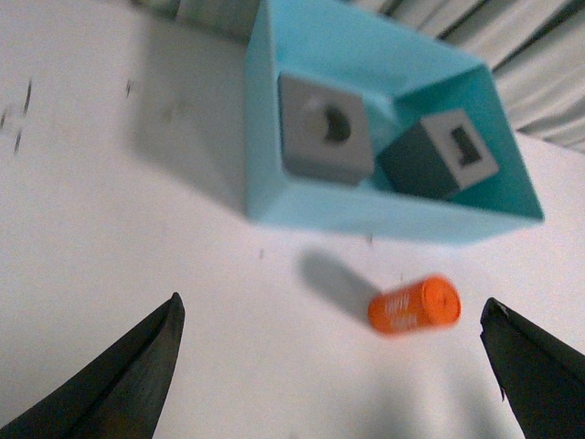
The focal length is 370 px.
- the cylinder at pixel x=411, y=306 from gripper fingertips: 245 millimetres
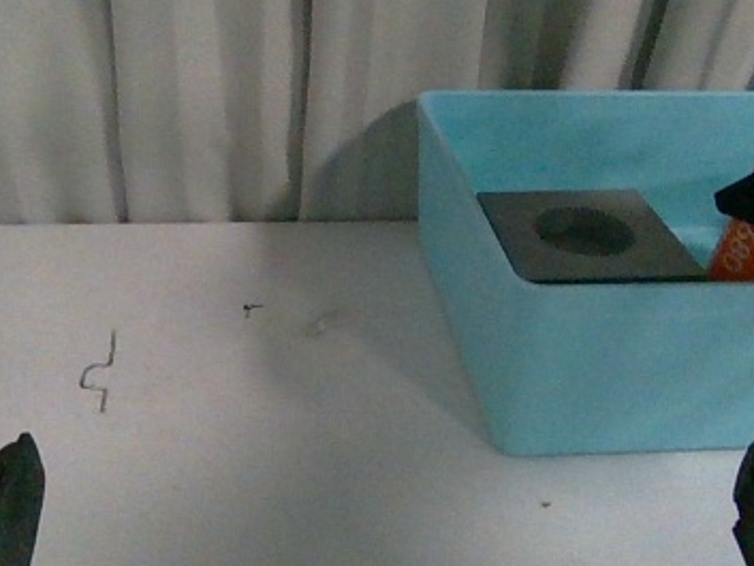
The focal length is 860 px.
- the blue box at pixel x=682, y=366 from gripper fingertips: 329 millimetres
